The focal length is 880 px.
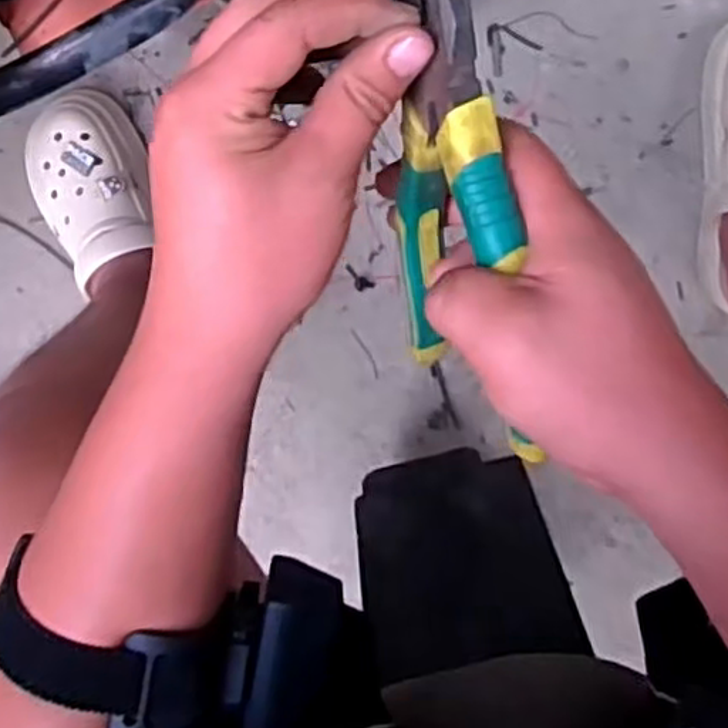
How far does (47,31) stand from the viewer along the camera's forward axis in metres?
0.62

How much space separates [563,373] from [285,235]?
0.10m

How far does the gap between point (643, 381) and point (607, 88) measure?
628 mm

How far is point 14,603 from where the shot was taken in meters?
0.33

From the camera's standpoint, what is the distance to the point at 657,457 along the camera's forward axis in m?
0.29

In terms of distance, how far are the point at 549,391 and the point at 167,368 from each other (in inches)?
4.82

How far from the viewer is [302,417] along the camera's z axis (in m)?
0.98

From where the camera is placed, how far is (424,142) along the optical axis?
31.4cm

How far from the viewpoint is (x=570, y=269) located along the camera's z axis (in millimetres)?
286

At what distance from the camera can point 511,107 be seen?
2.757 feet

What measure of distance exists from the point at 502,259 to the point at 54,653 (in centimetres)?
20.3

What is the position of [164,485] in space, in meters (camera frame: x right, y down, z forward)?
(-0.067, 0.038, 0.303)

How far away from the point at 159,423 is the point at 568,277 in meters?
0.14

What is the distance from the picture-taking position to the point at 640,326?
285mm

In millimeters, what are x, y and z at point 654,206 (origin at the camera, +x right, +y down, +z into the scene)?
(280, -158, 866)

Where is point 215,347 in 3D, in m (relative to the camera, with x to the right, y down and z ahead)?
(-0.049, -0.007, 0.289)

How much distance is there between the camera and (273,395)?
982mm

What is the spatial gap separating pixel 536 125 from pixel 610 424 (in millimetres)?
619
